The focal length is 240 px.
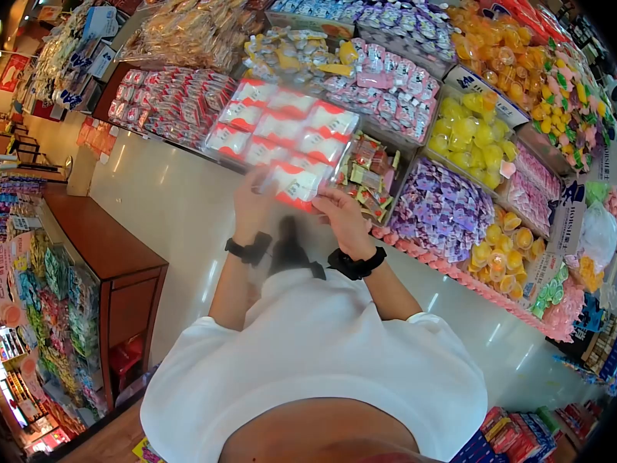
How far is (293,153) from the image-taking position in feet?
1.83

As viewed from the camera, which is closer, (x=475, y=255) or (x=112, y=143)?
(x=475, y=255)

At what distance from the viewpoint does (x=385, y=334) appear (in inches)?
11.05

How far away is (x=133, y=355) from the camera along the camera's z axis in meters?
1.63

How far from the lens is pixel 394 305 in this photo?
15.92 inches

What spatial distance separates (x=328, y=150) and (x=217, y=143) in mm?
296

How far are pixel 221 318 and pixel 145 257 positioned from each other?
4.552 feet

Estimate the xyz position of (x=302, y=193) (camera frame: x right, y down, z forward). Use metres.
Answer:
(-0.011, -0.074, 0.453)

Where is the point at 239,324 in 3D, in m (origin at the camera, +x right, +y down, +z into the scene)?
(-0.124, 0.169, 0.394)

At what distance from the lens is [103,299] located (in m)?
0.99

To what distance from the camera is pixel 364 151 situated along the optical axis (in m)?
0.66

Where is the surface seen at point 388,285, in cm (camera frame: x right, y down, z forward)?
(14.7, 9.8, 40.9)

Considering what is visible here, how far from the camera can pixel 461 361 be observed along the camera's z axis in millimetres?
212

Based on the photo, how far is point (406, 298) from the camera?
1.337 feet

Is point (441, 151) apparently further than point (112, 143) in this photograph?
No

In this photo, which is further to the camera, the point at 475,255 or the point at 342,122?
the point at 475,255

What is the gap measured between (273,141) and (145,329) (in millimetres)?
2064

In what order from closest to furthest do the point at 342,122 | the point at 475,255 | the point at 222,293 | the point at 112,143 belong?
the point at 222,293, the point at 342,122, the point at 475,255, the point at 112,143

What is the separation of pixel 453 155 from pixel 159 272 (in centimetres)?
190.4

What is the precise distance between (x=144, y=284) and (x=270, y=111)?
1.61 meters

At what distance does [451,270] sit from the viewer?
600mm

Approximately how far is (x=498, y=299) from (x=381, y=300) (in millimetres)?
525

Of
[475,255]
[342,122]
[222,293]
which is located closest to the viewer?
[222,293]
